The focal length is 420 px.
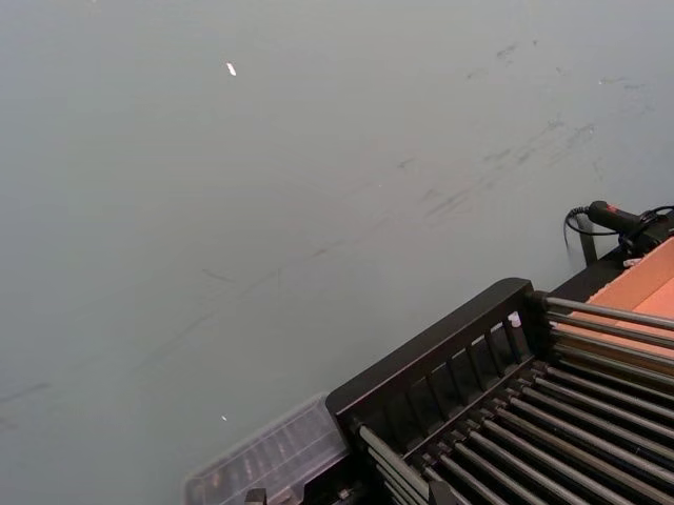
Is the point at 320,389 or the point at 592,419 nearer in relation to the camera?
the point at 592,419

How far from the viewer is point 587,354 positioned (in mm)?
371

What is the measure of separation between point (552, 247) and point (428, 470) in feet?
1.24

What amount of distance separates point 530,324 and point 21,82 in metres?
0.48

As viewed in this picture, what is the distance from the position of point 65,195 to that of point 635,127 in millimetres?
724

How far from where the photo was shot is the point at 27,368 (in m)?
0.39

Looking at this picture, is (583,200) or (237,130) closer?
(237,130)

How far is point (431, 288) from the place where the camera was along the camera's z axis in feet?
1.72

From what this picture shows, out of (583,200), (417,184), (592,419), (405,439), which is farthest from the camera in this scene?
(583,200)

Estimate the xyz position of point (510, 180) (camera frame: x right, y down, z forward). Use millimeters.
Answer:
(215, -92, 527)

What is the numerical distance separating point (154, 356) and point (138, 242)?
0.12 metres

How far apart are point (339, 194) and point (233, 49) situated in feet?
0.55

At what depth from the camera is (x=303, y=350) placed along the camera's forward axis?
483mm

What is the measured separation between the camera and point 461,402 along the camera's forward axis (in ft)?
1.32

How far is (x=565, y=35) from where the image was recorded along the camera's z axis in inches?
19.41

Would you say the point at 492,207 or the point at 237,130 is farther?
the point at 492,207

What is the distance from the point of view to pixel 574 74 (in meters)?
0.53

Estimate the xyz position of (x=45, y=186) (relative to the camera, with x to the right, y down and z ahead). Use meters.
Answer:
(-0.251, -0.056, 0.353)

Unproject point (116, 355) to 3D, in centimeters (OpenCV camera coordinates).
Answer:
(-22.4, 10.3, 41.5)

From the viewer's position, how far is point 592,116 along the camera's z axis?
0.56 meters

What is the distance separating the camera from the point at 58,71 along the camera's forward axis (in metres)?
0.33

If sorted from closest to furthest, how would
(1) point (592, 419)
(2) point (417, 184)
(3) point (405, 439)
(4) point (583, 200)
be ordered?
(1) point (592, 419)
(3) point (405, 439)
(2) point (417, 184)
(4) point (583, 200)

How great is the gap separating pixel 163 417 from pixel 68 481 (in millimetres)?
112
